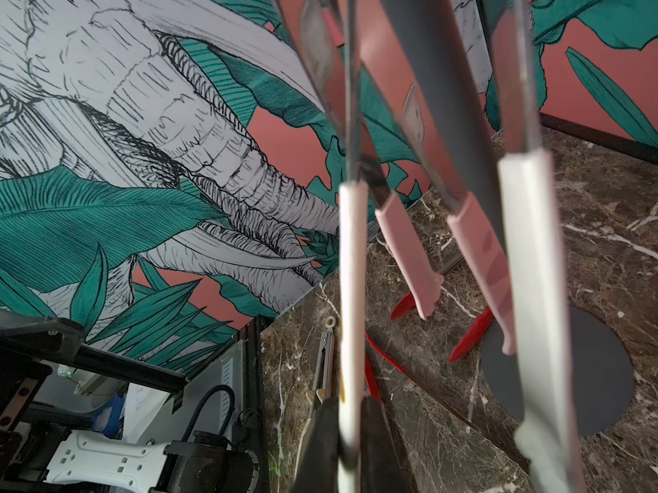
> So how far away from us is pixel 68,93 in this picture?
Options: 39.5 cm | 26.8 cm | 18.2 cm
39.5 cm
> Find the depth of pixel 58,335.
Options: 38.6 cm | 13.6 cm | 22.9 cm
22.9 cm
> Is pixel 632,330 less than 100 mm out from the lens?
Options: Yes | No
No
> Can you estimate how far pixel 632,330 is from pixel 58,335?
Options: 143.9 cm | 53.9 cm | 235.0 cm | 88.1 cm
53.9 cm
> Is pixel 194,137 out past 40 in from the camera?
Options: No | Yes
No
